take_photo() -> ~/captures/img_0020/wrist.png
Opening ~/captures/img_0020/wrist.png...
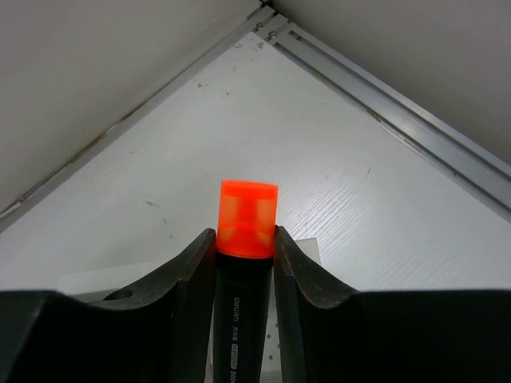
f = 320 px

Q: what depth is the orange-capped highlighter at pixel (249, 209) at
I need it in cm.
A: 13.1
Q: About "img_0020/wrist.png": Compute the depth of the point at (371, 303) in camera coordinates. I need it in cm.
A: 3.3
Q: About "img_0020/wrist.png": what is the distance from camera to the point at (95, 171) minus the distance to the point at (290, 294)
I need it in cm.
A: 34.7
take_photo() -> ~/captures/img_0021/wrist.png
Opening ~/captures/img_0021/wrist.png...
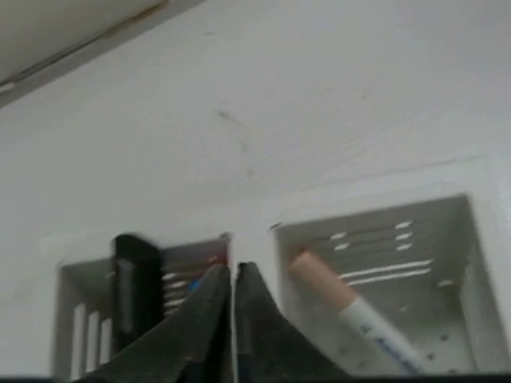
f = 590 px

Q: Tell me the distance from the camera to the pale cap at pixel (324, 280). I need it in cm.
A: 23.7
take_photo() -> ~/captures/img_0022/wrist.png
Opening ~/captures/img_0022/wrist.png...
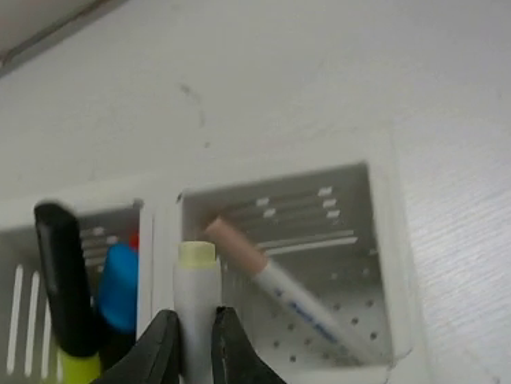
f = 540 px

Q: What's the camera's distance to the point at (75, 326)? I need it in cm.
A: 23.0
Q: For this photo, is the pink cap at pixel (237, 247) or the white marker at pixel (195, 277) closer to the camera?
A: white marker
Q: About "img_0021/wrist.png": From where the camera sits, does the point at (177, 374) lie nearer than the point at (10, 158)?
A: Yes.
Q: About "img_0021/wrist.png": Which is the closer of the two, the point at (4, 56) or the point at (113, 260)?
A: point at (113, 260)
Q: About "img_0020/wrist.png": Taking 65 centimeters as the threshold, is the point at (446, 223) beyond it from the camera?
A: No.
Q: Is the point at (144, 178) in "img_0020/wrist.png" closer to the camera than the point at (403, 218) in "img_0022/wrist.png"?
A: No.
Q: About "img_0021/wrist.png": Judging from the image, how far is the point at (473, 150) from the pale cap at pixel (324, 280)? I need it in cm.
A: 17.9
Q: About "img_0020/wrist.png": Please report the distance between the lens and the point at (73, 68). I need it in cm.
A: 37.6
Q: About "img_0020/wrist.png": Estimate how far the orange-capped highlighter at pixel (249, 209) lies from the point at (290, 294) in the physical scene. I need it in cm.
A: 6.2
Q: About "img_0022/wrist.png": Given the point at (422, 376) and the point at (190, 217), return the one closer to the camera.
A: point at (422, 376)
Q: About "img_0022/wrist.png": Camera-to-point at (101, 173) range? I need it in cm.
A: 40.2
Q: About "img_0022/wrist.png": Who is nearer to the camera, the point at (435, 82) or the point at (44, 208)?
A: point at (44, 208)
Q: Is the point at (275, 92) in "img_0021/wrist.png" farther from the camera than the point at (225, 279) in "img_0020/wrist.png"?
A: Yes.
